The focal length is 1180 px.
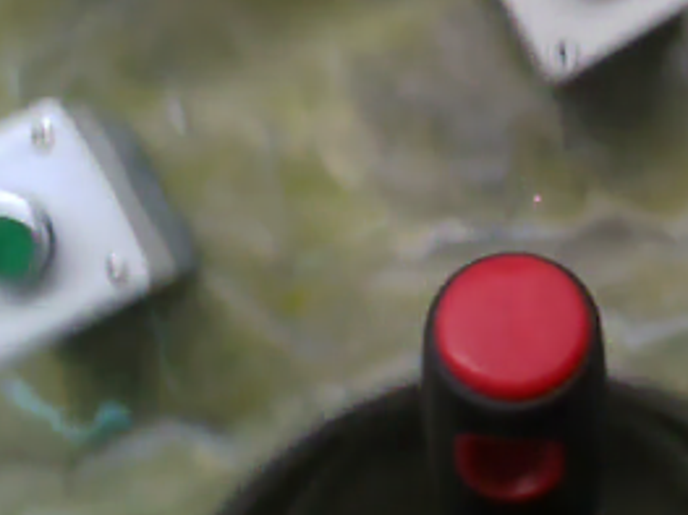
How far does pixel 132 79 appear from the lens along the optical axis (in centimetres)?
50.3

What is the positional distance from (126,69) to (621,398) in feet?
0.847

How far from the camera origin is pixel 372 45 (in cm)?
49.1

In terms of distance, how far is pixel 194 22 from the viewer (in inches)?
19.63

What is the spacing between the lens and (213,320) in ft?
1.658

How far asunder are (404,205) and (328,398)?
0.087m

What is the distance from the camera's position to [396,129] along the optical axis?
1.614 ft

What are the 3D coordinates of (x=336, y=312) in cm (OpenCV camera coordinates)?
(-0.3, 2.3, 49.9)

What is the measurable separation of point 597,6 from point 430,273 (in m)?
0.143

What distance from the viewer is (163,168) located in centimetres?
50.4

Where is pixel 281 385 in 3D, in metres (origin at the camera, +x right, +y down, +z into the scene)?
(-0.025, 0.053, 0.504)

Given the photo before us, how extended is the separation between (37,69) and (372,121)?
0.447 ft

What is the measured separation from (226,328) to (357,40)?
13.1 cm

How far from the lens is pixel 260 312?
50.3cm

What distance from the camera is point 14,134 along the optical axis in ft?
1.432

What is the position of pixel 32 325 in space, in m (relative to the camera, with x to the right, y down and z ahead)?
(-0.107, 0.023, 0.439)

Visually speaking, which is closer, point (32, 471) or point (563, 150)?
point (563, 150)

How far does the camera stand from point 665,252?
48.2 cm

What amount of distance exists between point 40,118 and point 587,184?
21.1 cm

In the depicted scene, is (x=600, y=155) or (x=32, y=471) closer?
(x=600, y=155)
